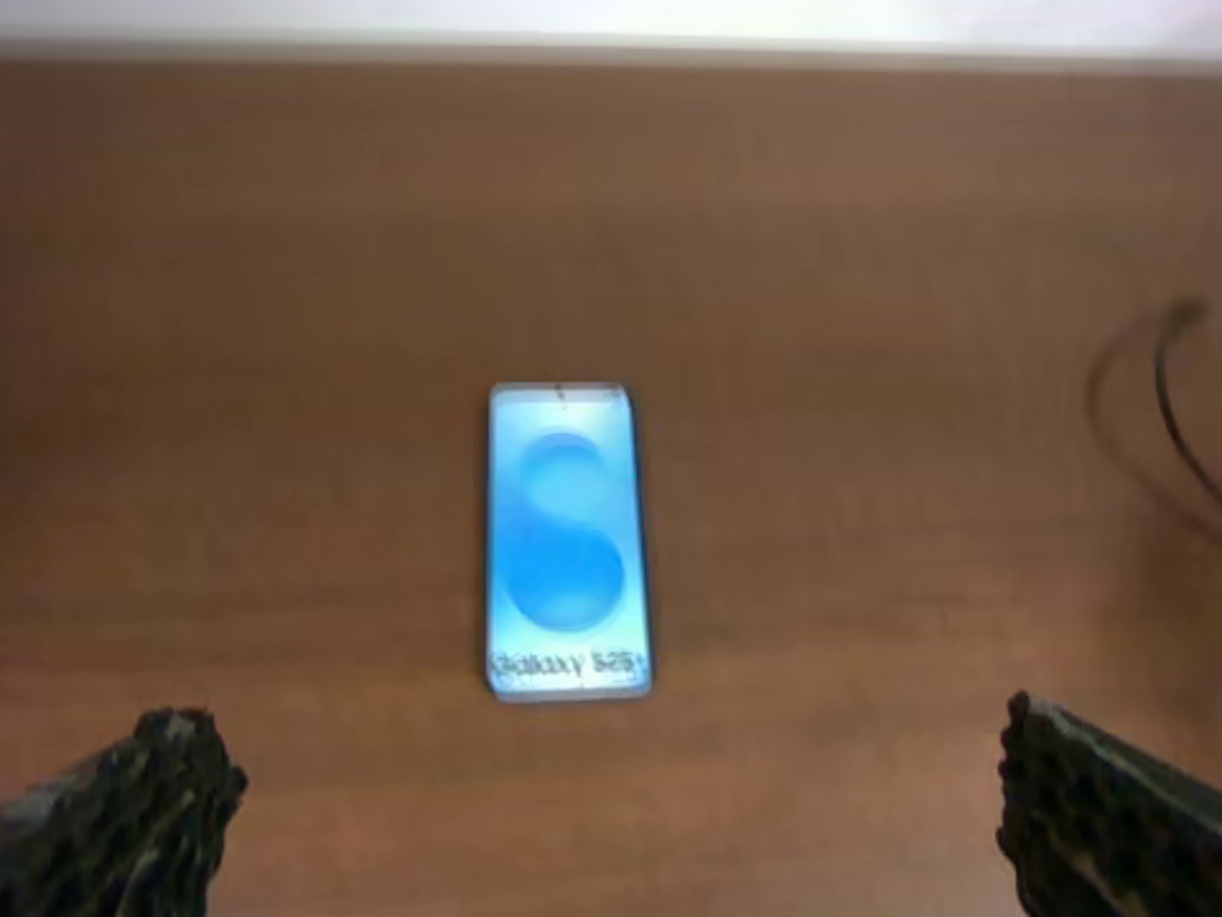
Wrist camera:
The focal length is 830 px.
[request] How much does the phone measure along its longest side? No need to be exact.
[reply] Approx. 6 inches.
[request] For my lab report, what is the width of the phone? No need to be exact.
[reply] Approx. 3 inches.
